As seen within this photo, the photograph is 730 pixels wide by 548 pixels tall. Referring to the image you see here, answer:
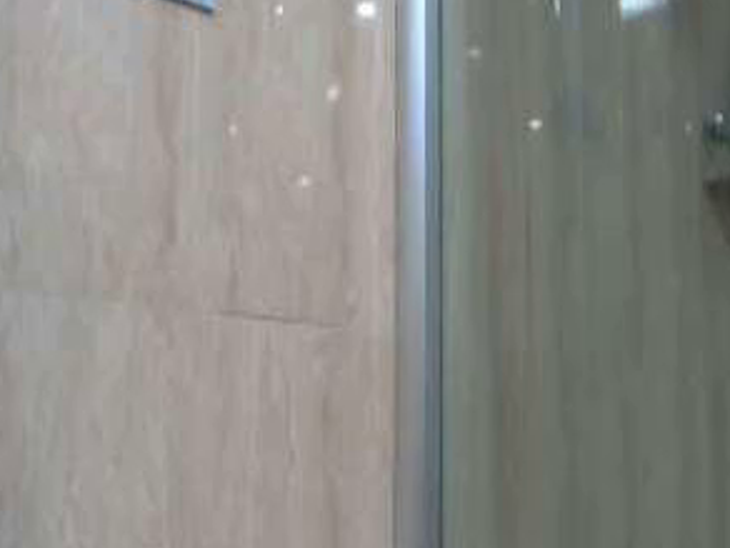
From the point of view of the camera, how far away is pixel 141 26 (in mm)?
696

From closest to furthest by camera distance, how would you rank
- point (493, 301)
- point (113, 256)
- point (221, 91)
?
1. point (113, 256)
2. point (221, 91)
3. point (493, 301)

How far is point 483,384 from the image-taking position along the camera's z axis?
0.80 meters

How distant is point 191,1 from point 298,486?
1.121ft

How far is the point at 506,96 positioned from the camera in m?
0.84

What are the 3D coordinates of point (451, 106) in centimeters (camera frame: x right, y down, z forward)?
(8.6, -12.7, 84.0)

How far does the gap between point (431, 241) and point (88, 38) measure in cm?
35.0

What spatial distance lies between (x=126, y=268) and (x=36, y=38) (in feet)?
0.50

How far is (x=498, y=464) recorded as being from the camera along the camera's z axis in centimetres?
79.7

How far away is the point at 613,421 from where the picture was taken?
0.84m

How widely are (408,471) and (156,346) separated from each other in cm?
26.4

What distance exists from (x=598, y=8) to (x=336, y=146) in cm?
30.6

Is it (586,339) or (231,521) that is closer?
(231,521)

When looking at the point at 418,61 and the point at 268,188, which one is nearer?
the point at 268,188

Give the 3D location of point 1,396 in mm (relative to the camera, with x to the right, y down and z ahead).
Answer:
(-272, 69, 591)

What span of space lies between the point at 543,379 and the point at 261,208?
311 millimetres

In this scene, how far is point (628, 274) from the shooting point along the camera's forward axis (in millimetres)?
850

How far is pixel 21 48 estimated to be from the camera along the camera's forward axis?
630 mm

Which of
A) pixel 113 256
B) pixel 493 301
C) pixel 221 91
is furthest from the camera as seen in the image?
pixel 493 301

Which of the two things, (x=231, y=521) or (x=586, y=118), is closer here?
(x=231, y=521)

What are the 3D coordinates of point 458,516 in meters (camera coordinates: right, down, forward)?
(0.089, 0.174, 0.780)

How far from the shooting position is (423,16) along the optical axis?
0.85 metres

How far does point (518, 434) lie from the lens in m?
0.81
